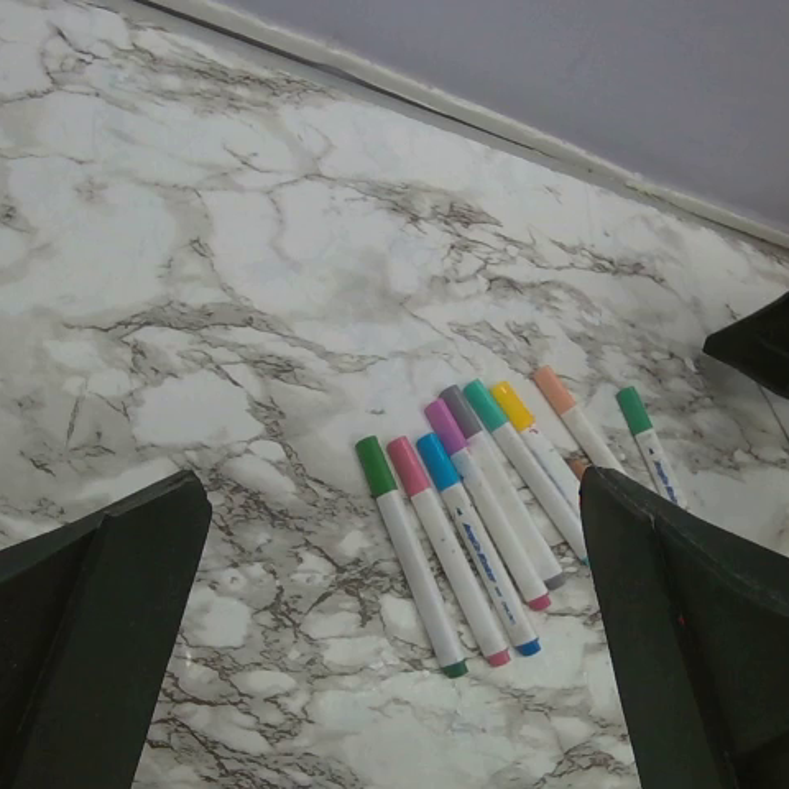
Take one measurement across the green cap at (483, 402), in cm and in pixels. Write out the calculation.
Physical size ≈ 3.0 cm
Edges: (470, 383), (499, 426)
Size in the image = sqrt((499 - 470)^2 + (426 - 383)^2) = 52 px
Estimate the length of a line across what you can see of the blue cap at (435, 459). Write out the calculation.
Physical size ≈ 3.0 cm
Edges: (424, 435), (449, 487)
Size in the image = sqrt((449 - 424)^2 + (487 - 435)^2) = 58 px
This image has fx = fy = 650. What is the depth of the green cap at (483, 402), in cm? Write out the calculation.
Depth = focal length * physical size / size in the image = 650 * 3.0 / 52 = 37.5 cm
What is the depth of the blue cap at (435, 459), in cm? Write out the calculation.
Depth = focal length * physical size / size in the image = 650 * 3.0 / 58 = 33.6 cm
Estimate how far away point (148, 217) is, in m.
0.338
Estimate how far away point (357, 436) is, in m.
0.335
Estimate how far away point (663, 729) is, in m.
0.102
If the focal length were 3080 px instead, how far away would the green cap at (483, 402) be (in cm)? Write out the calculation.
Depth = focal length * physical size / size in the image = 3080 * 3.0 / 52 = 177.7 cm
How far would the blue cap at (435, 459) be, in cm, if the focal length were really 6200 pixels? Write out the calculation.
Depth = focal length * physical size / size in the image = 6200 * 3.0 / 58 = 320.7 cm
